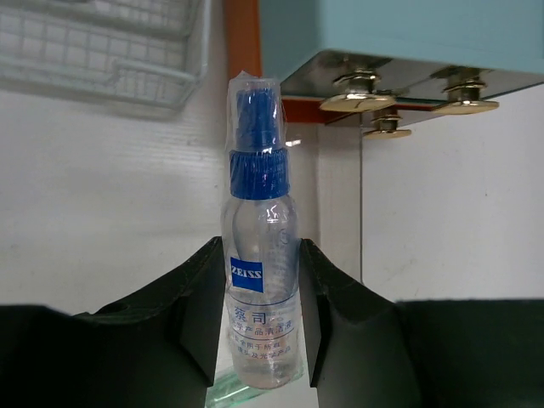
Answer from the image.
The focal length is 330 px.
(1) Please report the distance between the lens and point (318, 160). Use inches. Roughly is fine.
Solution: 12 inches
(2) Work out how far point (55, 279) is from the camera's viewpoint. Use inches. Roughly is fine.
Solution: 9 inches
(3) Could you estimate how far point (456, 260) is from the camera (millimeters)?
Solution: 362 millimeters
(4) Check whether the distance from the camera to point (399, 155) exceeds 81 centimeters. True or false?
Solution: False
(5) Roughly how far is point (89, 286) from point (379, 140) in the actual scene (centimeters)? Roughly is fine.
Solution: 28 centimeters
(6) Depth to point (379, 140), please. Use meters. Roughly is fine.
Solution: 0.32 meters
